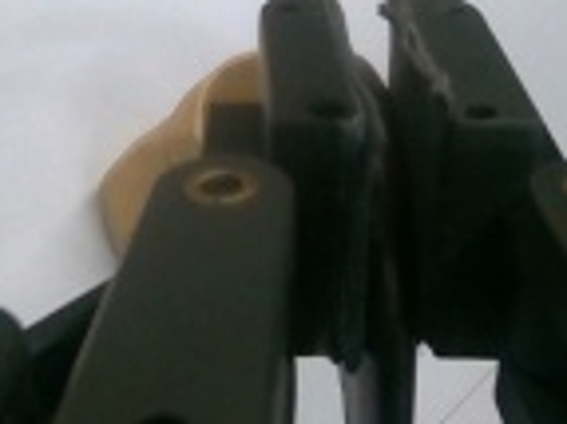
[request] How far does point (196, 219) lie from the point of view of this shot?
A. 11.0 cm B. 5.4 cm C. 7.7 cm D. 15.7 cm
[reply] C. 7.7 cm
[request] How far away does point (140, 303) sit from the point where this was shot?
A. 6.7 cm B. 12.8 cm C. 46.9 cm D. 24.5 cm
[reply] A. 6.7 cm
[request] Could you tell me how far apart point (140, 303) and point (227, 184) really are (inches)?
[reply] 0.8 in
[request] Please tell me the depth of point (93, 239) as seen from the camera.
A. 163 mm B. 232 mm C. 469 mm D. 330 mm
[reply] D. 330 mm
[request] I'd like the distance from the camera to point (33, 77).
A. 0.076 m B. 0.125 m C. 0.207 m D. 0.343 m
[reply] D. 0.343 m
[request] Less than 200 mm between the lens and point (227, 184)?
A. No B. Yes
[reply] B. Yes
